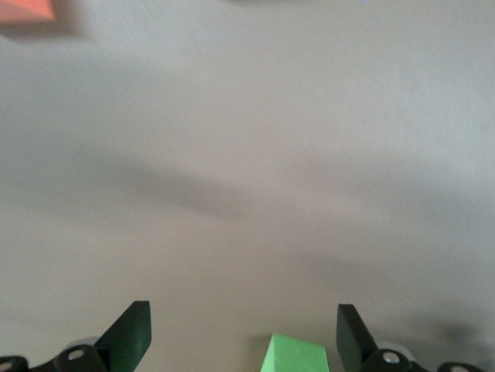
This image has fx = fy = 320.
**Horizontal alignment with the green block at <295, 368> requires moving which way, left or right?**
right

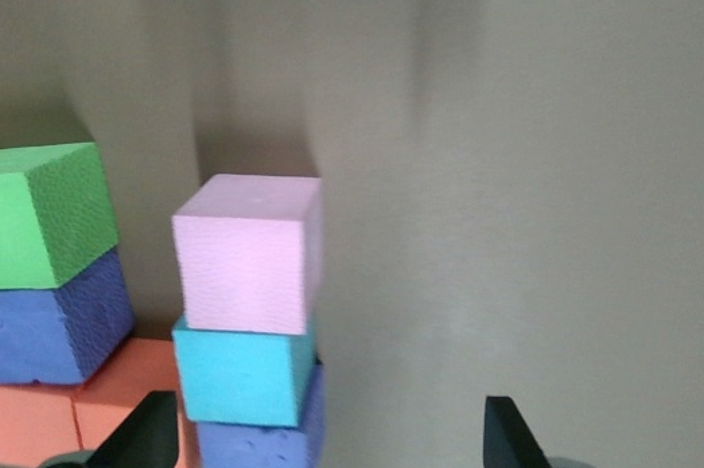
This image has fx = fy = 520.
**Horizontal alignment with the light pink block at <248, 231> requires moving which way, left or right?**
left

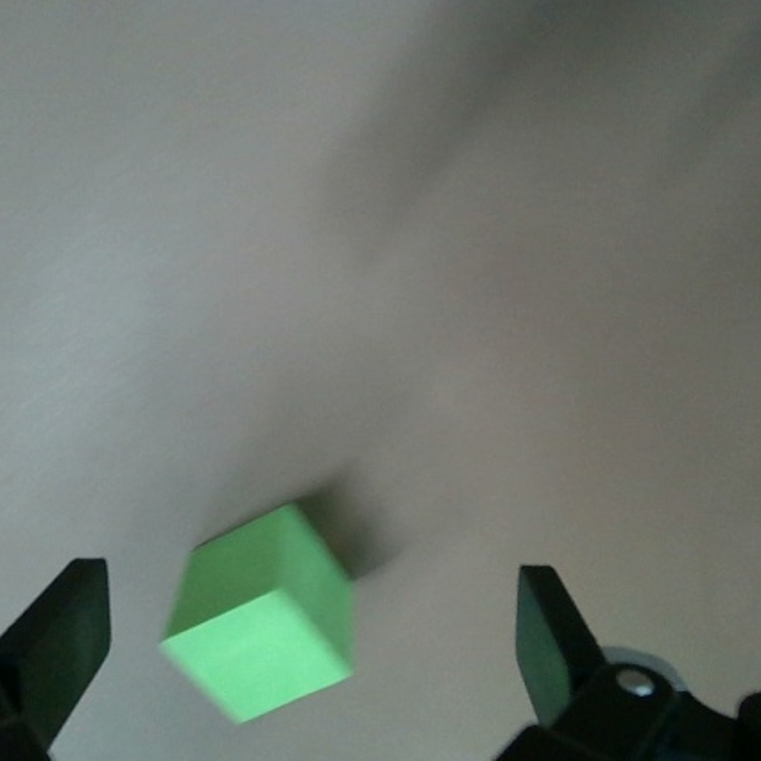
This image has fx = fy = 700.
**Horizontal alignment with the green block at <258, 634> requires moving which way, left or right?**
left

